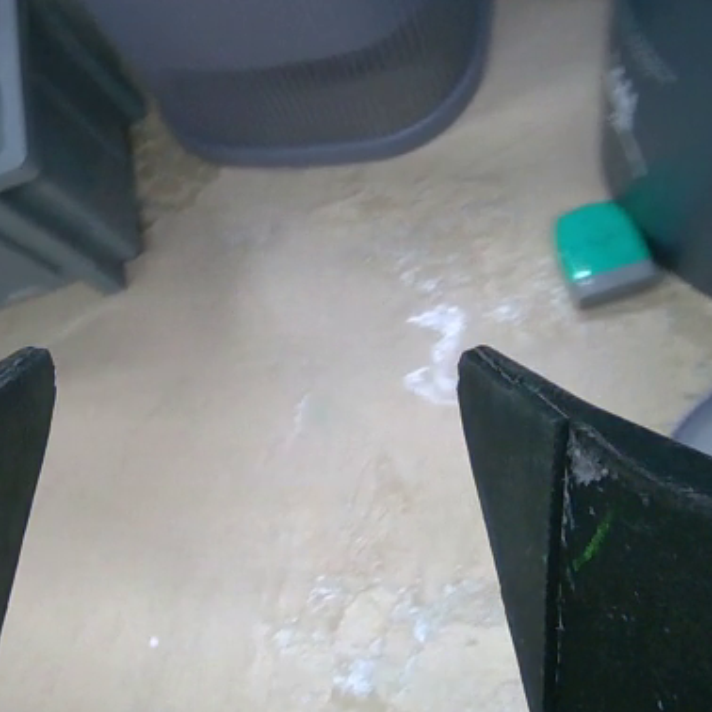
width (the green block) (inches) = 1.7
